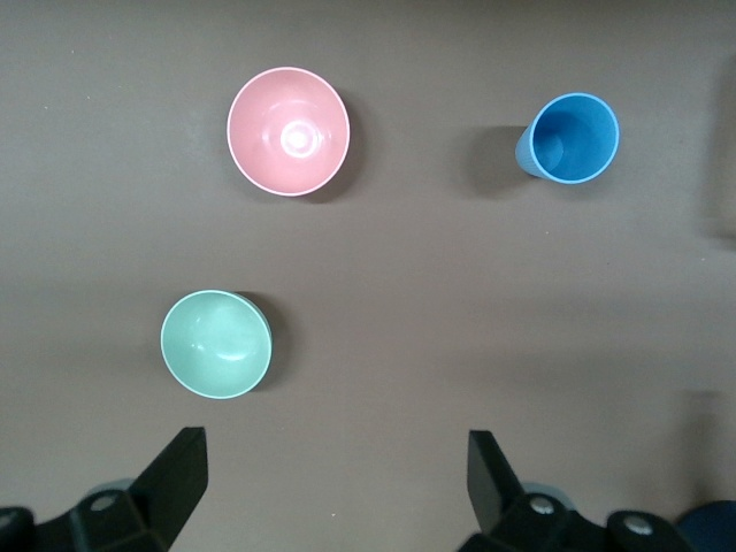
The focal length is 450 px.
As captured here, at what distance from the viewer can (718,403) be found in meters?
0.56

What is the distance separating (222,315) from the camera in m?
0.57

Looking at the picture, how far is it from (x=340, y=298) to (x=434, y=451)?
0.787 ft

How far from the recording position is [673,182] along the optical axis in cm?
51.5

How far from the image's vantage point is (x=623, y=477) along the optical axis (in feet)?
1.90

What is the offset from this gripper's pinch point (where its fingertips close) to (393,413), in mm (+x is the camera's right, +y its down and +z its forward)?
(41, 119, 422)

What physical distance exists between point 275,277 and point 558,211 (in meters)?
0.36

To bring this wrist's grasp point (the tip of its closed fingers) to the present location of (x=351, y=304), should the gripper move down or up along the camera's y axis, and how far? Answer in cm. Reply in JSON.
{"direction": "up", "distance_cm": 2.6}

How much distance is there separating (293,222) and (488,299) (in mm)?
259

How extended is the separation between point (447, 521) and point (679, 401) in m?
0.34

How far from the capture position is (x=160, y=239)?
0.57 meters

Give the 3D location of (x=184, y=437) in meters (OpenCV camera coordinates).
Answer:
(-0.058, 0.050, 0.138)

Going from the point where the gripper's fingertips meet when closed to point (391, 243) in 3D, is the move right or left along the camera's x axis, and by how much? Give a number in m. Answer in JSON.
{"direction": "right", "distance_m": 0.036}

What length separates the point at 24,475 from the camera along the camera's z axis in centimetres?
63.9

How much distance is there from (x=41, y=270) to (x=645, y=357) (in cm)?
78.8

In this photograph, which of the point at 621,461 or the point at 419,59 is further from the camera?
the point at 621,461

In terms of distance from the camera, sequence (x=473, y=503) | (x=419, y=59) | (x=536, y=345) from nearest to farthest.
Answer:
1. (x=473, y=503)
2. (x=419, y=59)
3. (x=536, y=345)

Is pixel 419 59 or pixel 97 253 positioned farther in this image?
pixel 97 253

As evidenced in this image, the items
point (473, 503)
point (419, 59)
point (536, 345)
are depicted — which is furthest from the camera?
point (536, 345)

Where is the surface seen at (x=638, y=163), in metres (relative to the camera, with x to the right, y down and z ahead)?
(0.312, -0.133, 0.514)

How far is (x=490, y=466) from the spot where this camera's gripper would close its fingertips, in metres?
0.06

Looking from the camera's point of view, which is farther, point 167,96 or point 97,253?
point 97,253

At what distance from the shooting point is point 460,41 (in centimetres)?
50.6

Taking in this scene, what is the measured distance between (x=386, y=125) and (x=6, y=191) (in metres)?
0.50

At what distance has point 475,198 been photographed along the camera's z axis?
533 mm

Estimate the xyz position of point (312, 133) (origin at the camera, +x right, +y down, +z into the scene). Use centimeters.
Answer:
(-6.9, -16.9, 52.3)

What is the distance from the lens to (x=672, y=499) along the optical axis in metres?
0.58
